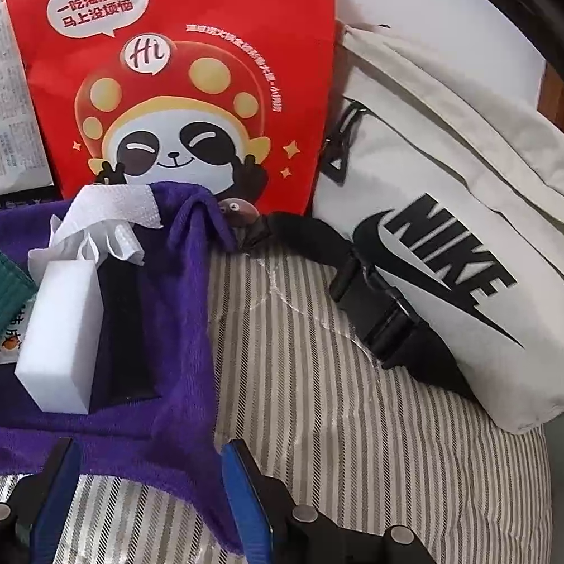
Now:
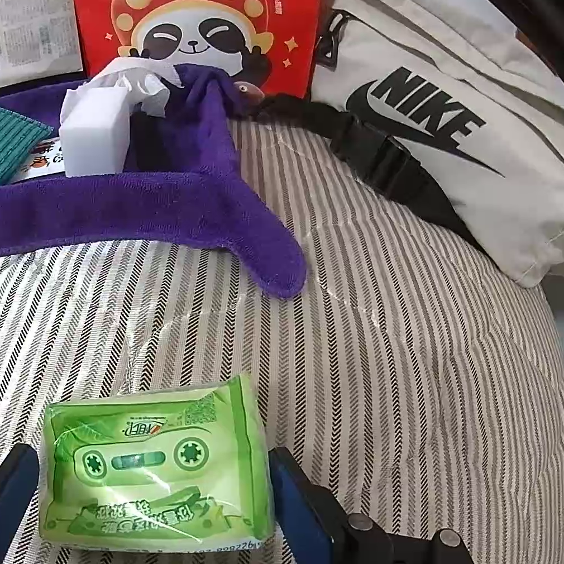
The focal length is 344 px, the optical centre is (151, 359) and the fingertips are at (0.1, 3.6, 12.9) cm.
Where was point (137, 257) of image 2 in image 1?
[109, 498]
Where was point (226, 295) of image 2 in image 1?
[189, 547]
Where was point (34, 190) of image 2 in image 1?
[4, 438]
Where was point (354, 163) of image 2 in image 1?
[355, 319]
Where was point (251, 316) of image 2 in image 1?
out of view
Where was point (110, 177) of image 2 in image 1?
[74, 431]
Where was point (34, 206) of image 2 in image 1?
[7, 450]
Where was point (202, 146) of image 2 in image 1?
[181, 326]
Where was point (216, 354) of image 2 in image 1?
out of view
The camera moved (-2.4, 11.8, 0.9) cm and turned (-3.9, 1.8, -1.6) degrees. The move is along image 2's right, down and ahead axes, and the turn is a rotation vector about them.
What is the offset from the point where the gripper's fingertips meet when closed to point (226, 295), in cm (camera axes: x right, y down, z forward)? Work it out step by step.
In image 1: (189, 547)
Lens distortion: too large to triangulate
Depth by eye ≈ 15.6 cm
Right of the camera = (x − centre x) × depth / focal length = (226 − 151) × 15.6 / 344 = 3.4 cm
Down from the camera = (y − centre y) × depth / focal length = (295 − 359) × 15.6 / 344 = -2.9 cm
Offset = (right, down, depth) − fingertips = (3.4, -2.9, 15.6) − (0.1, 3.6, 12.9) = (3.3, -6.5, 2.7) cm
Would closing now pinch that exact spot? no
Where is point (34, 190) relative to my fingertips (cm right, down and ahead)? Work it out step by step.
In image 1: (4, 438)
Lens distortion: too large to triangulate
Depth by eye ≈ 15.6 cm
Right of the camera ≈ -6.1 cm
Down from the camera ≈ -8.8 cm
Offset = (right, down, depth) − fingertips = (-6.1, -8.8, 15.6) − (0.1, 3.6, 12.9) = (-6.2, -12.4, 2.7) cm
Would closing now pinch that exact spot? no
